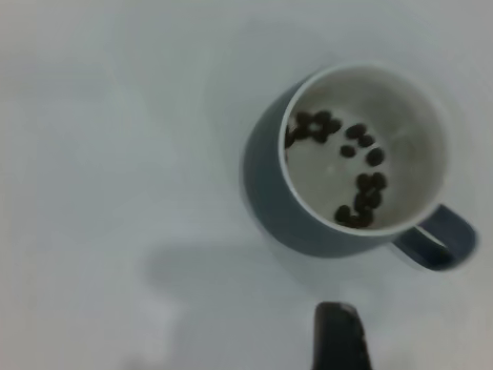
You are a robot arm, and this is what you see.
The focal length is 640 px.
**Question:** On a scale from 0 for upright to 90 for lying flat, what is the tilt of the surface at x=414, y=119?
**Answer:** 21 deg

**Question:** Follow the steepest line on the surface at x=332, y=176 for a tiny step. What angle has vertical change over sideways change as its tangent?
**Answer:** 10 deg

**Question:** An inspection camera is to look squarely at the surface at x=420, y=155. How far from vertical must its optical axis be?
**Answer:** 71 deg

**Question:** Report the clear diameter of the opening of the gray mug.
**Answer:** 0.07 m

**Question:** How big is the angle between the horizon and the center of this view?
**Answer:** 82 deg

